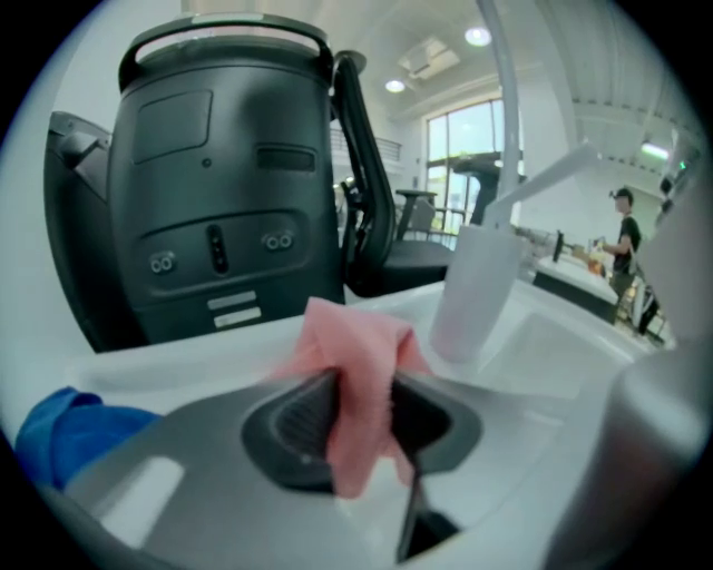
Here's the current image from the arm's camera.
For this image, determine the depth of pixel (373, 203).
15.6 in.

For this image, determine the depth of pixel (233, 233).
9.9 in.

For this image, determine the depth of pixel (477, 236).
3.9 in.

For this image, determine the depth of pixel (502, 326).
6.6 in.

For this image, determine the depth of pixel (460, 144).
145.0 in.

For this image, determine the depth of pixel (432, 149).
178.0 in.

